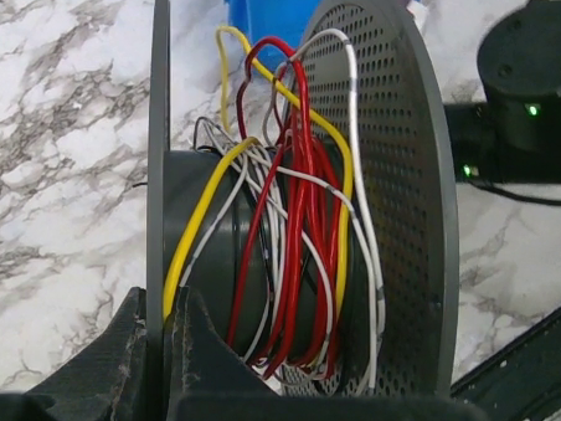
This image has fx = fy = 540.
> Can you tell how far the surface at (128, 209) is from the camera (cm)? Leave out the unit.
47.8
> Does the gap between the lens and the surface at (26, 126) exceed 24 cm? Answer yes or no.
Yes.
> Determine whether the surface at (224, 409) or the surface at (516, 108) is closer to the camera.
surface at (224, 409)
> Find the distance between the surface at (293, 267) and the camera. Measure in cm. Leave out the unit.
15.8
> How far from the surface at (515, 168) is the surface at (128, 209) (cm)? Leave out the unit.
30.7
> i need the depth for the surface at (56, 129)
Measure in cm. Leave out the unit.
48.6
